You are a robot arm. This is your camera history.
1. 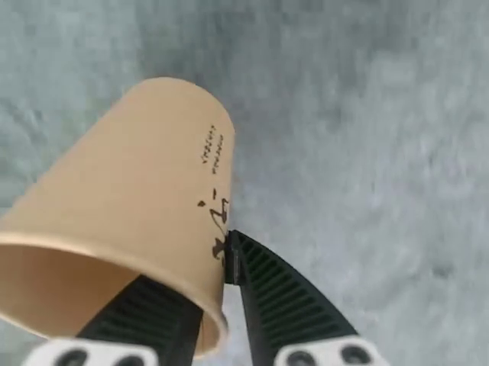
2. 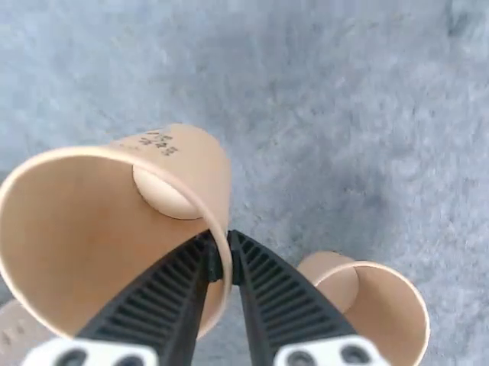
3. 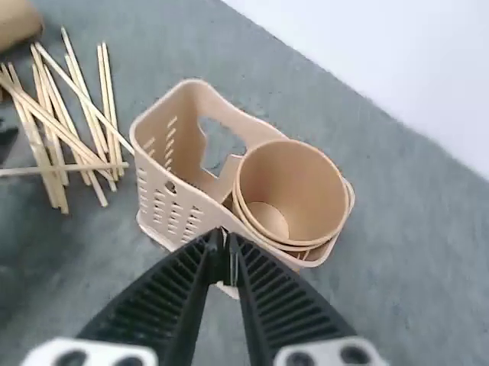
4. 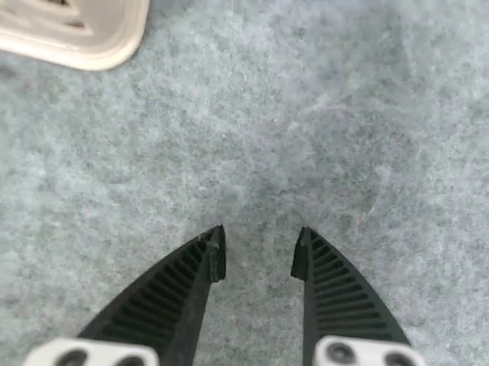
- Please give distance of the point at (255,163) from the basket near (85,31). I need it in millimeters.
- 71mm
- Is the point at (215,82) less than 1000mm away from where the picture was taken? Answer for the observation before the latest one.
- yep
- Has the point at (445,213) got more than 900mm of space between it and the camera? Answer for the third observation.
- nope
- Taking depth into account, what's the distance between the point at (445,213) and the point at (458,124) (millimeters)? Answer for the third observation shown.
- 128mm
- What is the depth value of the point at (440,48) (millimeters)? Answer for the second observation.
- 274mm
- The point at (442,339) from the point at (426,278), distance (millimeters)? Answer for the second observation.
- 51mm
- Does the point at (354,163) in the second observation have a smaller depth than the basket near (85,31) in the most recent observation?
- nope
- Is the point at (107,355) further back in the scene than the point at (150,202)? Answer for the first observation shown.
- nope
